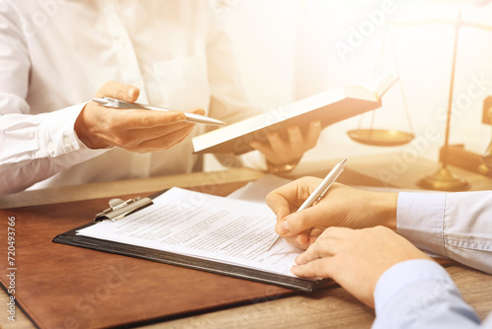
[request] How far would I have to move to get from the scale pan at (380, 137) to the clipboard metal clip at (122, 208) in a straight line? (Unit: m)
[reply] approx. 0.498 m
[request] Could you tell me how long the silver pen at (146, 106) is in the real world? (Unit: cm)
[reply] approx. 15.6 cm
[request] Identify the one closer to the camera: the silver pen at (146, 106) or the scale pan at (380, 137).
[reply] the silver pen
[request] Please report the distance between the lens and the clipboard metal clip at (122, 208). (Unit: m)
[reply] approx. 0.916 m
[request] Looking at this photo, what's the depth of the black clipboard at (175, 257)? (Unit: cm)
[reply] approx. 79.6 cm
